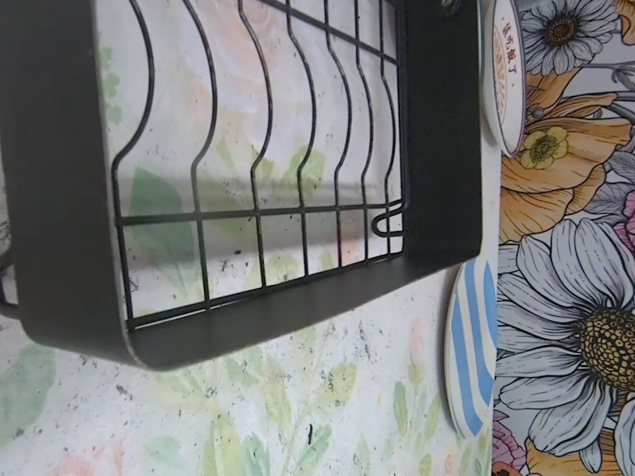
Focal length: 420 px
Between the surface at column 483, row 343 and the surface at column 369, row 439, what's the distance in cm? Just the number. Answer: 31
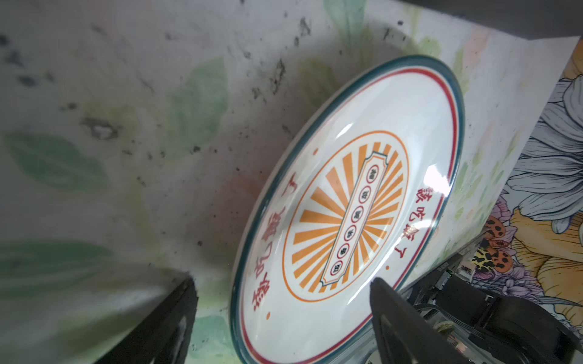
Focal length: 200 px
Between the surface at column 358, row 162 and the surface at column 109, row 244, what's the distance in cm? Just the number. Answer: 12
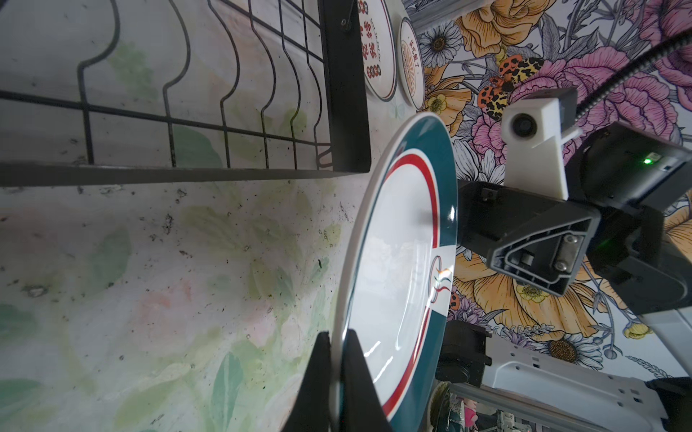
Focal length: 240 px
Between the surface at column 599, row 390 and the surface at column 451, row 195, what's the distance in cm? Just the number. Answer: 38
